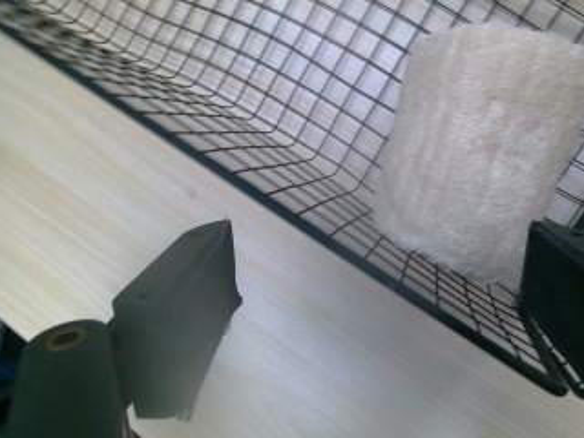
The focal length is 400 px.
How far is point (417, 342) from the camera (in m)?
0.196
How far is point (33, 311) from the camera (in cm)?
26.1
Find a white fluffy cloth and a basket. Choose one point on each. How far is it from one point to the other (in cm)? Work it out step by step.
White fluffy cloth: pixel (502, 83), depth: about 11.8 cm
Basket: pixel (258, 81), depth: about 20.7 cm
Gap in the image plane: about 9.7 cm
Depth gap = 20.7 - 11.8 = 8.9 cm
Distance = sqrt(gap in the image plane^2 + depth gap^2) = sqrt(9.7^2 + 8.9^2) = 13.2 cm
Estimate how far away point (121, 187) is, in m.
0.235
